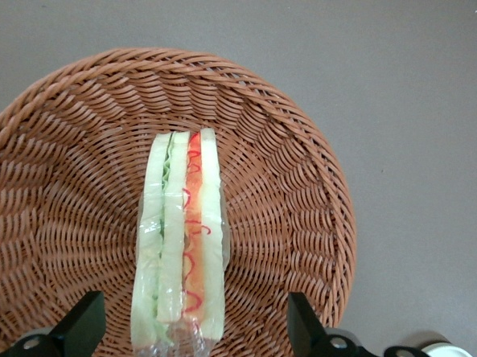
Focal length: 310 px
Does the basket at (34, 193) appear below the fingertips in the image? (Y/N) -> N.
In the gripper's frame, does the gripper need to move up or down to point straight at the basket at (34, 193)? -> The gripper should go up.
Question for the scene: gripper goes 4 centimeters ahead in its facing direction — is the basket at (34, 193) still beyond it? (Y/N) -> Y
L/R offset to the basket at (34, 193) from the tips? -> That's 0.140 meters left.
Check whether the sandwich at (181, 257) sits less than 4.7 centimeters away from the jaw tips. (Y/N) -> Y
